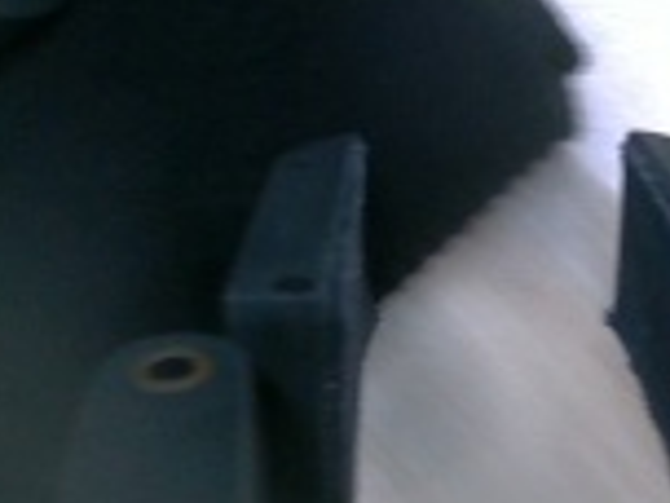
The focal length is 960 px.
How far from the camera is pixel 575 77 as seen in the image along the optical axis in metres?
0.124

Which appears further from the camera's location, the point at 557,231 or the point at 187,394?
the point at 557,231

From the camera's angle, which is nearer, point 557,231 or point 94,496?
point 94,496

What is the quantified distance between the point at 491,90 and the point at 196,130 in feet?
0.124

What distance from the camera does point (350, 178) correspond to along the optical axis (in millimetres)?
90

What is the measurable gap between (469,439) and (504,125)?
1.66 inches

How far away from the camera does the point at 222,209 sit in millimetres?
106

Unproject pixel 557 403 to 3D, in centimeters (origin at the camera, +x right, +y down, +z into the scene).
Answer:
(3.0, 2.0, 12.7)

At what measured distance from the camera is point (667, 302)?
0.086 m

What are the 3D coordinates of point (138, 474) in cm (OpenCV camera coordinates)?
(-1.2, 1.3, 6.1)

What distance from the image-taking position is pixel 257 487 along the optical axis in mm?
66

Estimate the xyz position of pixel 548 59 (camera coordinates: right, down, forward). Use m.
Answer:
(0.027, -0.024, 0.118)

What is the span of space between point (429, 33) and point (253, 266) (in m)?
0.054

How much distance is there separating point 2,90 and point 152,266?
1.53 inches

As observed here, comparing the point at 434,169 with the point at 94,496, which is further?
the point at 434,169

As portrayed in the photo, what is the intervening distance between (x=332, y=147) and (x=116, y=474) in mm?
44

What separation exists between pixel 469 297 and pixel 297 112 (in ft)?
0.112

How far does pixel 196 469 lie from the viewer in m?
0.061

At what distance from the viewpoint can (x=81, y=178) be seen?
125 millimetres

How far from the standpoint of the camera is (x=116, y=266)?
107 millimetres

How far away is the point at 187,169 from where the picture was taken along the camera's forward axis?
12.2 centimetres
